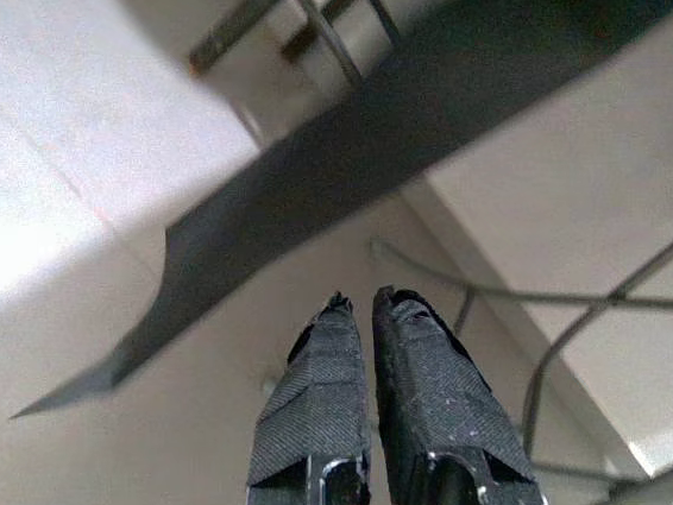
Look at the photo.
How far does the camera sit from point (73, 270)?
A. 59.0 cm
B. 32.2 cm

A

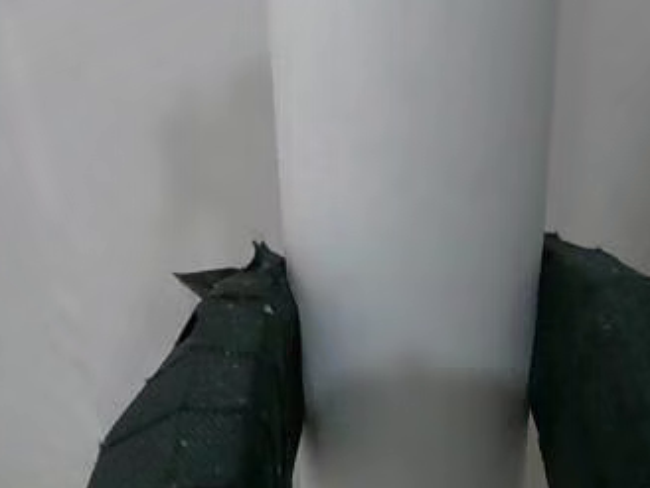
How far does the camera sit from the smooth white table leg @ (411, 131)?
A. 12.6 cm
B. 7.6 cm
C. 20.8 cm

B

